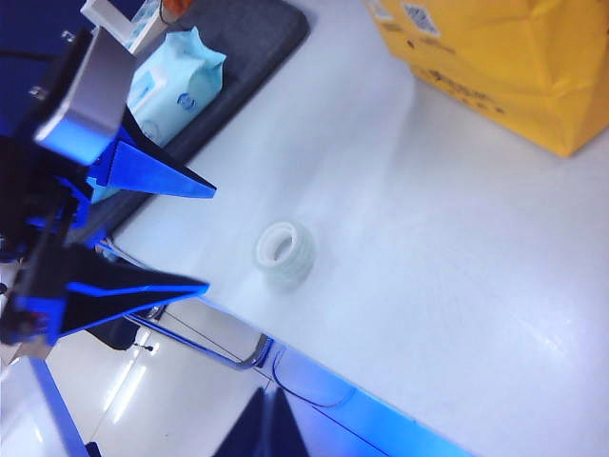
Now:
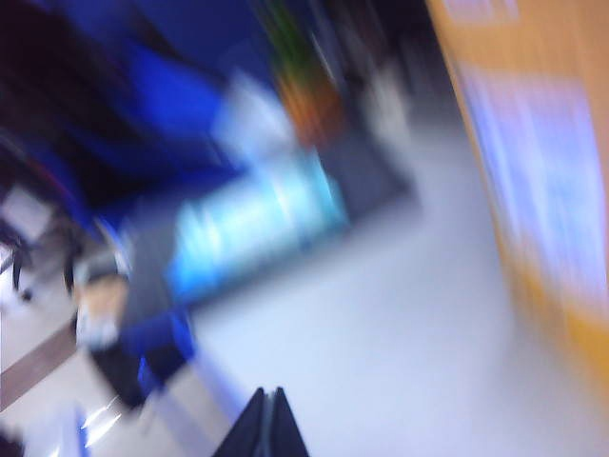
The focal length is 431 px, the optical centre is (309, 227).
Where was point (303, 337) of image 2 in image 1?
[224, 213]
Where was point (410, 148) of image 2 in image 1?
out of view
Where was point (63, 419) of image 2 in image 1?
[21, 376]
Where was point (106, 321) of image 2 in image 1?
hidden
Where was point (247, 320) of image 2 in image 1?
[168, 219]
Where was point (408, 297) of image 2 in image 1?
[318, 133]
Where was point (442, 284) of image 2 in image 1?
[348, 106]
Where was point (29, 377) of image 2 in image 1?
hidden
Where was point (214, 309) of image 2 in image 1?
[134, 221]
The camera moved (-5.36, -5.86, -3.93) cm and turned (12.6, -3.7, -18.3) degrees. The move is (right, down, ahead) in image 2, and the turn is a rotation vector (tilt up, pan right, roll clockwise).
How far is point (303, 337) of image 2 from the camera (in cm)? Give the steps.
Match in image 1: (224, 213)
Lens distortion: small
Corrected for the turn = (224, 213) rotated by (-12.6, 3.7, 18.3) degrees = (245, 285)
Parallax in x = 245 - 303 = -58 px
Pixels from centre = 245 - 309 = -64 px
Depth = (focal length * move right - pixels from centre * move ahead) / parallax = (431 * (-5.36) - (-64) * (-3.93)) / (-58) = (-2310.16 - 251.52) / (-58) = -2561.68 / (-58) = 44.2 cm
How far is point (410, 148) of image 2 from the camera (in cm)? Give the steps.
Match in image 1: out of view, so can't triangulate
Depth by eye ≈ 62.8 cm
